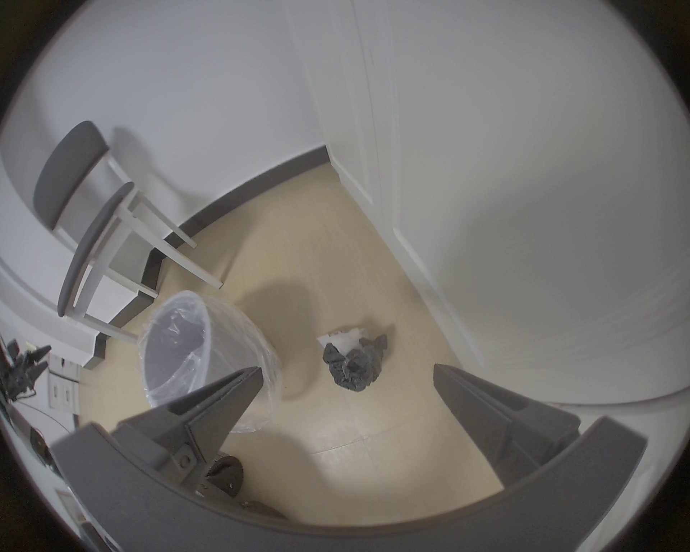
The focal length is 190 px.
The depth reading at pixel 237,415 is 63 mm.
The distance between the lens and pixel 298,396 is 388 mm.
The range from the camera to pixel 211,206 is 739 mm.
